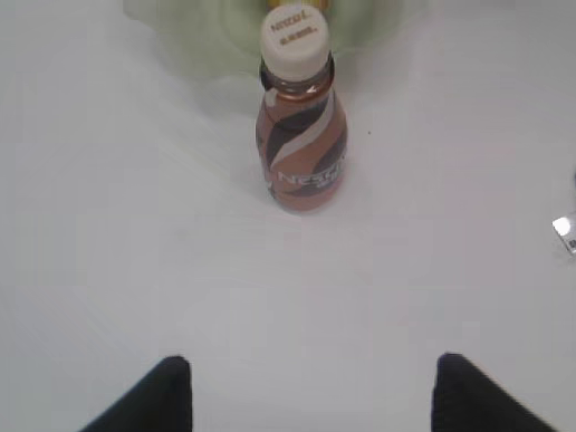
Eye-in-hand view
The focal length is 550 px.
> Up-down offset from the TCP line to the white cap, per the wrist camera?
3.0 inches up
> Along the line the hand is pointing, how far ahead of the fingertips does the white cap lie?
6.7 inches
